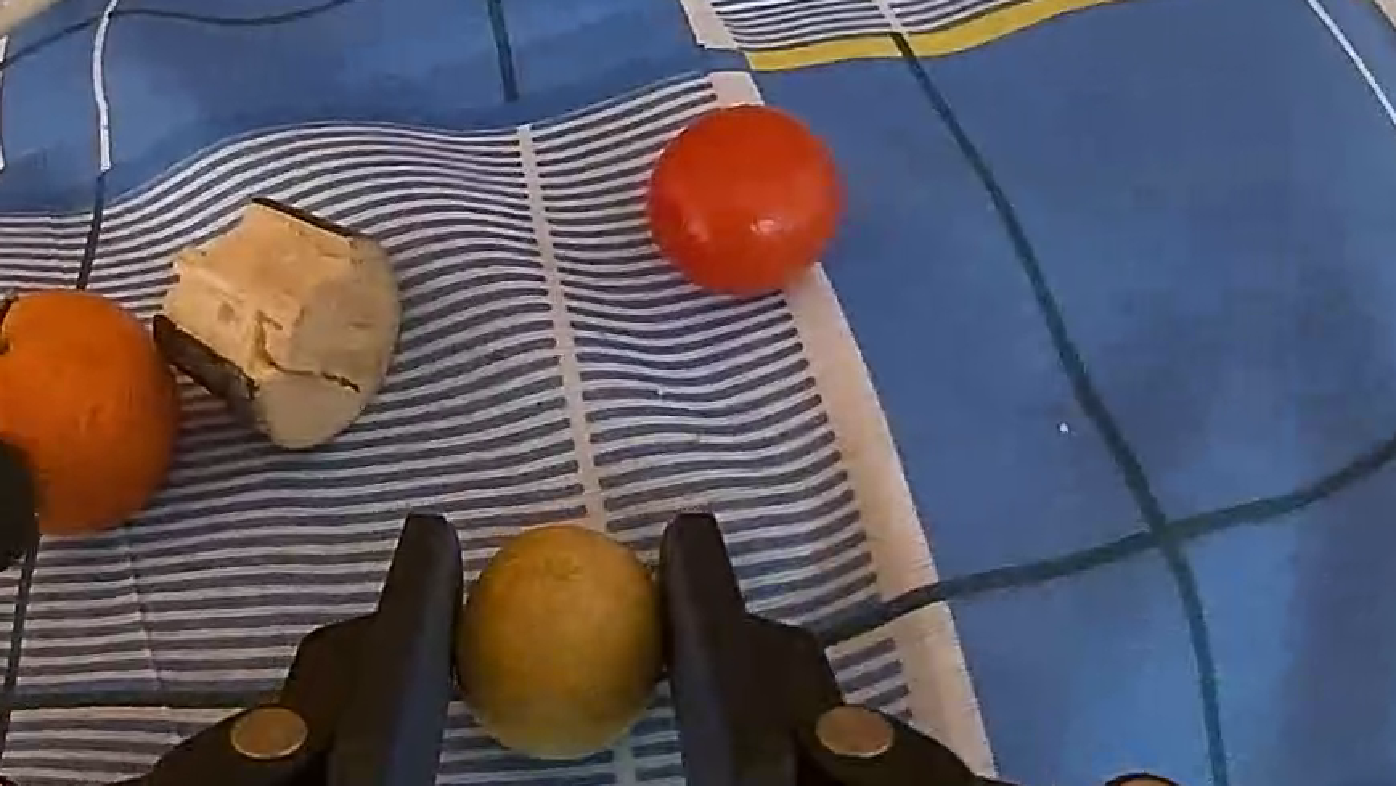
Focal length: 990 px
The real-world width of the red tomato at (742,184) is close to 3 centimeters.
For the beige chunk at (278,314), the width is 3 centimeters.
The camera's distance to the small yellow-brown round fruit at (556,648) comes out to 10 centimeters.
